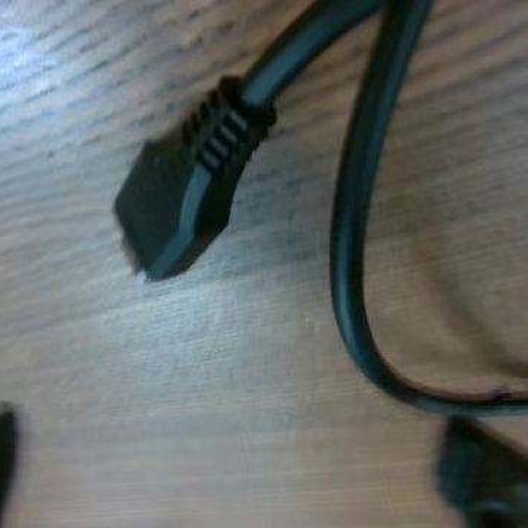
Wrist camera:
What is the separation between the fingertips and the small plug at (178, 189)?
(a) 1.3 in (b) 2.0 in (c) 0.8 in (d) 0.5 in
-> (b) 2.0 in
